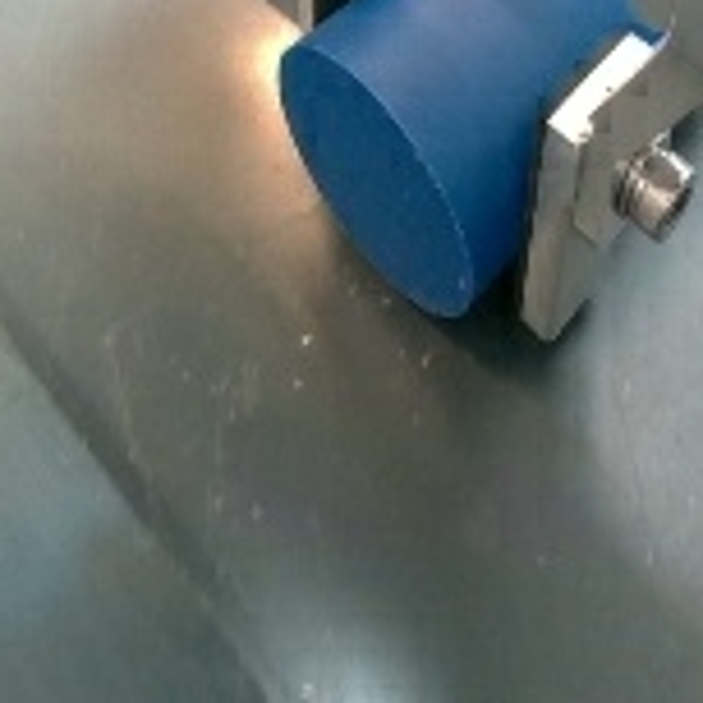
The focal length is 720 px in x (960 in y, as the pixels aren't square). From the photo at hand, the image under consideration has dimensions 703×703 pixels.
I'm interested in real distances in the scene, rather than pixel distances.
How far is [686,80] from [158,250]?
0.109 meters

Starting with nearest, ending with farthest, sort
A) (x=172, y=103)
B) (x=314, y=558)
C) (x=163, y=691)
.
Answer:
(x=163, y=691) < (x=314, y=558) < (x=172, y=103)

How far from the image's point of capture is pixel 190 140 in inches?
6.79

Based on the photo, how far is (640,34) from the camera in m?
0.128

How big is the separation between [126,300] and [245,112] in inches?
1.82

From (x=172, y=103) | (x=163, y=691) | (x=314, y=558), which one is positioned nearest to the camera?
(x=163, y=691)

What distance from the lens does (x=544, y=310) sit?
0.423ft

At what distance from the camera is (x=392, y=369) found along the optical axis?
140 millimetres

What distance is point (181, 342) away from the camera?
5.83 inches

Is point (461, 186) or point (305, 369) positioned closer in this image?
point (461, 186)

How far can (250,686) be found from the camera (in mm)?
107

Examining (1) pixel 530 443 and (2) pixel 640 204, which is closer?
(2) pixel 640 204

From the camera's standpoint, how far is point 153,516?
133mm

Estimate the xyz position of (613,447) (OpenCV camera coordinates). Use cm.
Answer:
(4.8, 1.3, 12.8)

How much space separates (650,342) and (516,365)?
0.088 feet

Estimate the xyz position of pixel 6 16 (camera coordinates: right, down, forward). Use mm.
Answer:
(-93, -69, 200)

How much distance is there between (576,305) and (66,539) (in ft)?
0.299

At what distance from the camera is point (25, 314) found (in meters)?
0.155

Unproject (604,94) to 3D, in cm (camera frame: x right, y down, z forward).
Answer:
(3.8, -2.9, 10.4)

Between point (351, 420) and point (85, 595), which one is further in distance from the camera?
point (351, 420)

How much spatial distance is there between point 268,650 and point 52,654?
34 mm

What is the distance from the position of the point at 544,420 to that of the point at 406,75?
54 mm

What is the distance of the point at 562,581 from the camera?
11.9 centimetres
